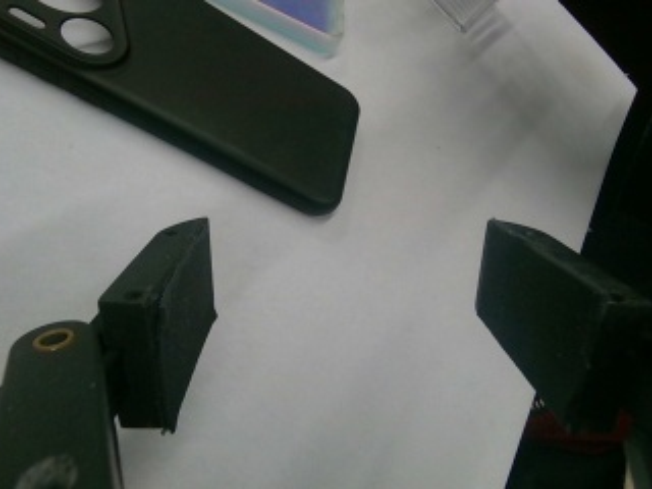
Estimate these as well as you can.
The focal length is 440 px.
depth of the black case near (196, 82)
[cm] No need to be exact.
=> Roughly 17 centimetres.
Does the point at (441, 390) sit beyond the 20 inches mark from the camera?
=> no
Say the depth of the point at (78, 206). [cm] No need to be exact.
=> Roughly 14 centimetres.
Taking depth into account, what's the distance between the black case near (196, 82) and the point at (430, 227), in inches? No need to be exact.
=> Roughly 5 inches.
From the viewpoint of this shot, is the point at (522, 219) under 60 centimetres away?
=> yes
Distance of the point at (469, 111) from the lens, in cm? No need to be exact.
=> Depth: 30 centimetres.
